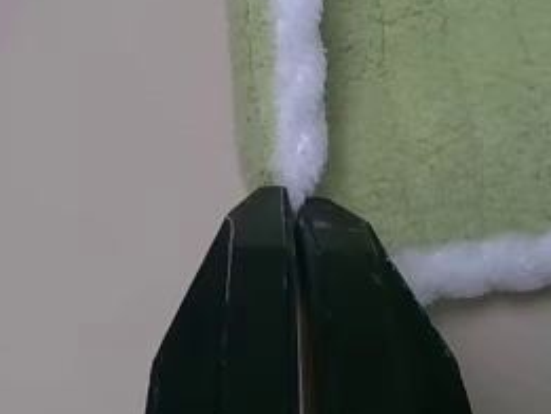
> What distance separates the point at <309, 34> from the camera?
a. 26.1 centimetres
b. 3.2 centimetres
c. 13.0 centimetres
d. 6.5 centimetres
c.
> From where this photo was taken, how far away is the point at <283, 412>?
a. 13.1 centimetres
b. 20.8 centimetres
c. 8.3 centimetres
d. 5.2 centimetres
c.
> dist the point at <421, 108> to the point at <336, 260>?
a. 39.3 centimetres
b. 9.0 centimetres
c. 4.3 centimetres
d. 18.8 centimetres
c.
> How far off is the point at <283, 412> from the point at <454, 72>?
a. 11.6 centimetres
b. 7.5 centimetres
b.
> What is the distance between the point at <311, 153> and the point at <349, 385>, measured point to point?
a. 47.5 centimetres
b. 5.0 centimetres
c. 10.6 centimetres
d. 22.4 centimetres
b.
> 10 centimetres — is the point at <454, 72> closer than that to the camera?
a. Yes
b. No
b.
> What's the camera's distance to the point at <336, 260>?
a. 18.1 centimetres
b. 10.5 centimetres
c. 31.3 centimetres
d. 6.1 centimetres
b.
> How far off is the point at <421, 108> from whoever took this picture?
a. 5.4 centimetres
b. 13.8 centimetres
c. 8.7 centimetres
b.
